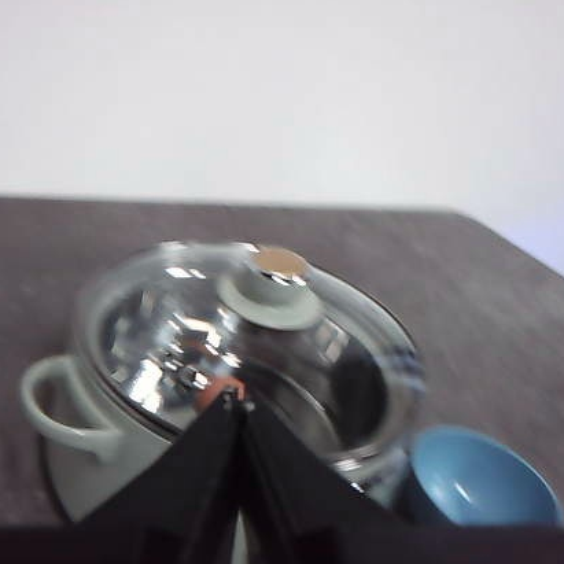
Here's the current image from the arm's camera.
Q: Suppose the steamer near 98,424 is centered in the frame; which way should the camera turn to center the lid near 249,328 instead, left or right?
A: Right
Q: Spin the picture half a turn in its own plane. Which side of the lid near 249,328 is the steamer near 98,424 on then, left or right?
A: Right
